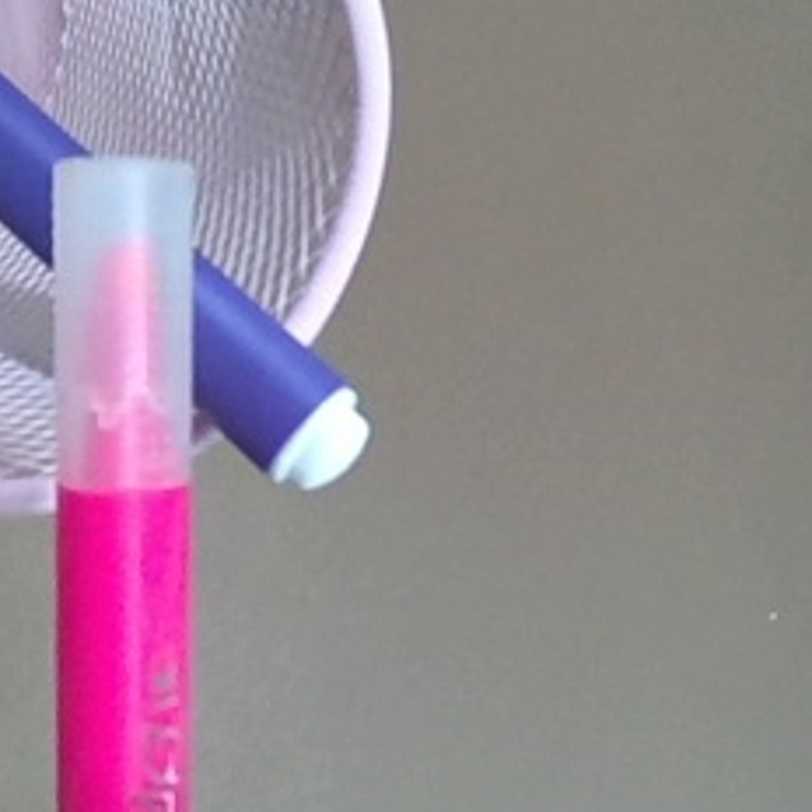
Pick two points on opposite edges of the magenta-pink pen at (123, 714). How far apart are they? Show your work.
Real size ≈ 1.4 cm
Edges: (57, 714), (190, 714)
Size in pixels = 190 − 57 = 133 px
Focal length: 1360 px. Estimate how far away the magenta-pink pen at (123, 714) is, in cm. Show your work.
Distance = focal length × real size ÷ size in pixels = 1360 × 1.4 ÷ 133 = 14.3 cm
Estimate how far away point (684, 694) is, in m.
0.47
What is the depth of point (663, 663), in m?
0.46
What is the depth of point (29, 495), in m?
0.17
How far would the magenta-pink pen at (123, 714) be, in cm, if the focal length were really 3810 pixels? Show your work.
Distance = focal length × real size ÷ size in pixels = 3810 × 1.4 ÷ 133 = 40.1 cm
